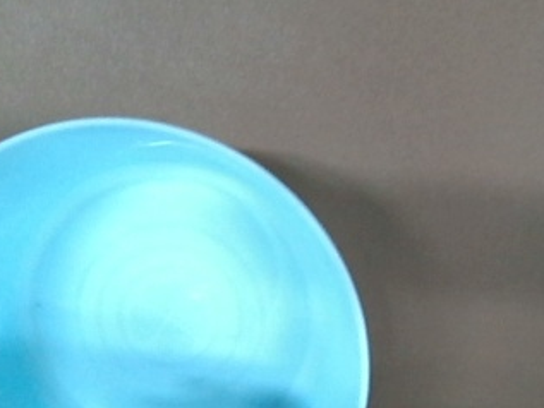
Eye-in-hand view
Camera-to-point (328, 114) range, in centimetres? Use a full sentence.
Point (328, 114) is at a depth of 19.0cm.

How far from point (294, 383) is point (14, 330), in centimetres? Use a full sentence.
The actual distance between point (14, 330) and point (294, 383) is close to 8.1cm.

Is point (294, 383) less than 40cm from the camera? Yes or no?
Yes

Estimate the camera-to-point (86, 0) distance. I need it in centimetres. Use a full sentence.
Point (86, 0) lies at roughly 19.5cm from the camera.

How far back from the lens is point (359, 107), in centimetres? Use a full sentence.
Point (359, 107) sits 18.9cm from the camera.

